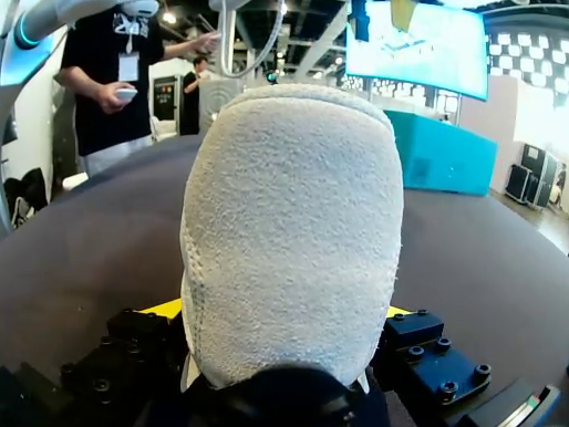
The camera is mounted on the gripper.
Judging by depth only, is pixel <177, 367> nearer to the viewer than pixel <177, 289>?
1) Yes
2) No
1) Yes
How far is pixel <308, 14> to pixel <177, 289>?
1) 657.4 cm
2) 1170.0 cm
3) 369.4 cm
1) 657.4 cm
Tell me the distance between the camera and pixel <143, 324>.
1) 18.9 cm
2) 6.5 cm
3) 11.1 cm
2) 6.5 cm
Which of these two is further from the camera: pixel <310, 24>, pixel <457, 146>?
1) pixel <310, 24>
2) pixel <457, 146>
1) pixel <310, 24>
